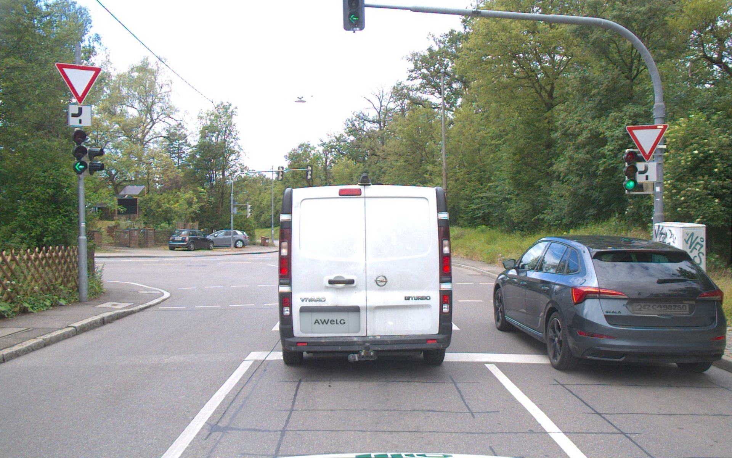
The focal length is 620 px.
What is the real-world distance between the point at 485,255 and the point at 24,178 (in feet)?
56.4

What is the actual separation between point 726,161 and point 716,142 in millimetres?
580

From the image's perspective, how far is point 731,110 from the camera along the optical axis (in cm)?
1808

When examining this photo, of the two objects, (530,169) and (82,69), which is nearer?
(82,69)

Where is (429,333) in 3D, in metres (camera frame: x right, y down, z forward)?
(0.57, 1.02, 6.11)

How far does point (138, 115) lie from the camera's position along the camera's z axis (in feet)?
199

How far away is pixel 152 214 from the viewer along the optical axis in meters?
47.9

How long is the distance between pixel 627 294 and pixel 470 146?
1347 inches

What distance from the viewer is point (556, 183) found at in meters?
23.9

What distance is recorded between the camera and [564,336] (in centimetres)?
694

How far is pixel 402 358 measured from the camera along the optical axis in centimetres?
607

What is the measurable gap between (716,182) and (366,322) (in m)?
13.6

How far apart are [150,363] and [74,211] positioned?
23.1 feet

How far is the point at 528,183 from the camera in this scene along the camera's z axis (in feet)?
98.8

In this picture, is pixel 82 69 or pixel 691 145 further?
pixel 691 145

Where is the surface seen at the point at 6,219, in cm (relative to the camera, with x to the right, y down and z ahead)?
(-738, -12, 1244)

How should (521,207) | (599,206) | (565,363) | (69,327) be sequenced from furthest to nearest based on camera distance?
(521,207)
(599,206)
(69,327)
(565,363)

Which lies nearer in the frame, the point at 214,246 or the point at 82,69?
the point at 82,69

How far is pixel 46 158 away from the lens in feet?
44.5

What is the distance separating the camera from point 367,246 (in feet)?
20.0

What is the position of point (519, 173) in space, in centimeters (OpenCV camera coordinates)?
(726, -244, 3025)

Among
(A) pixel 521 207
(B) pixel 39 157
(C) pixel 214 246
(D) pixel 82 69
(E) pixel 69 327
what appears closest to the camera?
(E) pixel 69 327

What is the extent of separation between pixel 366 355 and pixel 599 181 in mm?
17325
